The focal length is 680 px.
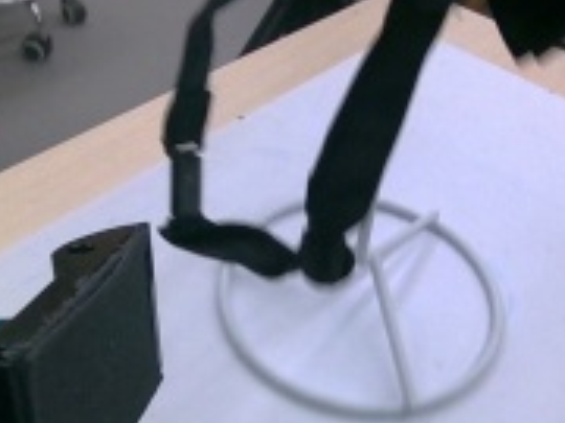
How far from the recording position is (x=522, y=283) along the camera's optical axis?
13.42 inches

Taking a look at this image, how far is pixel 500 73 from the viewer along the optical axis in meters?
0.500

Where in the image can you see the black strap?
[368,92]

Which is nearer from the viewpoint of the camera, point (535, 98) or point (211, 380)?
point (211, 380)

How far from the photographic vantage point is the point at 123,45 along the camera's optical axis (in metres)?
1.744

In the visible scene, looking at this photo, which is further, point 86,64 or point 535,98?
point 86,64

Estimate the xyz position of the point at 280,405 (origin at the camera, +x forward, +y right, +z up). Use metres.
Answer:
(0.279, 0.000, -0.080)

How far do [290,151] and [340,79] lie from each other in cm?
9.3

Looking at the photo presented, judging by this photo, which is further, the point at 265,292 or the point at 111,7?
the point at 111,7

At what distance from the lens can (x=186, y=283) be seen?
326 millimetres

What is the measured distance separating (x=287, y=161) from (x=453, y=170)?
10.1cm

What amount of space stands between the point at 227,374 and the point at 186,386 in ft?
0.058

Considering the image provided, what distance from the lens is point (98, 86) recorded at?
5.255 feet

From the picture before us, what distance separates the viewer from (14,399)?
66 mm

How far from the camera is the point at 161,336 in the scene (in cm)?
30.2

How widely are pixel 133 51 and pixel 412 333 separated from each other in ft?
5.057

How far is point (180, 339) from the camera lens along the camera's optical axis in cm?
30.1

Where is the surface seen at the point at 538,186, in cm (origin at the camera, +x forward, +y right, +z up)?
(40.3, 15.6, 1.5)
